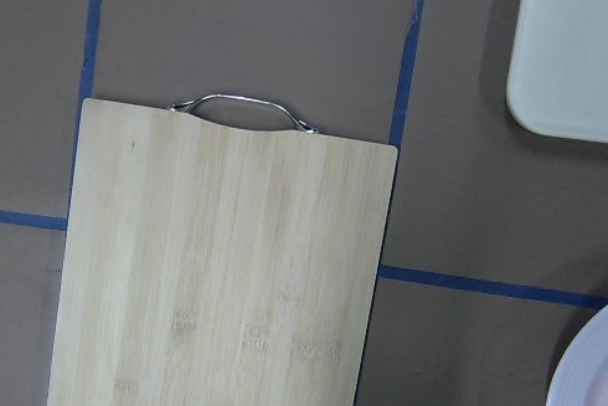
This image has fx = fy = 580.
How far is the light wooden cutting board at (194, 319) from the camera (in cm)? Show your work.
Actual span ≈ 24.5 cm
Endpoints: (58, 303), (363, 340)
Apparent span = sqrt((363 - 58)^2 + (340 - 303)^2) = 307 px
Depth = focal length * actual span / apparent span = 580 * 24.5 / 307 = 46.3 cm
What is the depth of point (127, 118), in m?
0.44
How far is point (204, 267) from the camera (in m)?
0.45
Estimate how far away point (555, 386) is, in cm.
42.4
